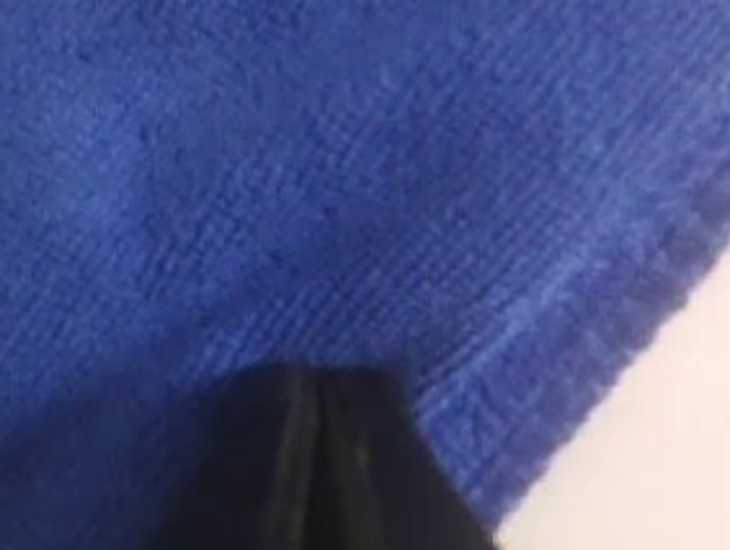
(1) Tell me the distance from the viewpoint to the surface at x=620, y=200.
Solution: Around 4.4 inches
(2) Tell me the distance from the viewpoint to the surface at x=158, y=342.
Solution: Around 4.5 inches
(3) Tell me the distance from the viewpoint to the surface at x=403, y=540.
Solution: Around 3.5 inches
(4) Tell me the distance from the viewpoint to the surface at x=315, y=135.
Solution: Around 4.3 inches
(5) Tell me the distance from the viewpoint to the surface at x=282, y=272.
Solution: Around 4.4 inches
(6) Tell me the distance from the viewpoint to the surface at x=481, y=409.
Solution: Around 4.6 inches
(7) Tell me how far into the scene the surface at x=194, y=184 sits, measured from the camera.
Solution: Around 4.4 inches
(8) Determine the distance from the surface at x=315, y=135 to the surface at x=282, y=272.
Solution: Around 0.5 inches
